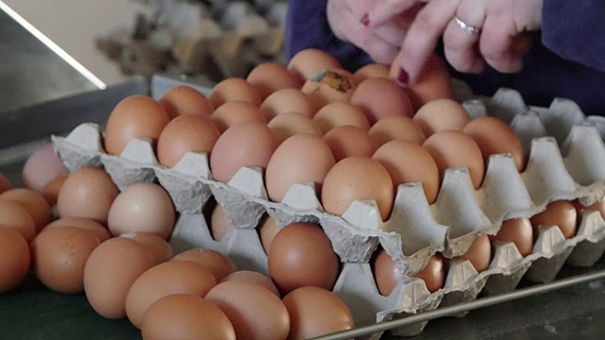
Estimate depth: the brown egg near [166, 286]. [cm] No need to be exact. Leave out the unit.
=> 77
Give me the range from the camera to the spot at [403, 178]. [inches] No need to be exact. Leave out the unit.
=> 32
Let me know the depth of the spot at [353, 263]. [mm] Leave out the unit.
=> 797
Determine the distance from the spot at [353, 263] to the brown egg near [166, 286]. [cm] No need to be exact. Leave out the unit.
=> 12
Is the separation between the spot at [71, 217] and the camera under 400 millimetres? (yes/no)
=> no
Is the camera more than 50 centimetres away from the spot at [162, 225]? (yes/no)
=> yes
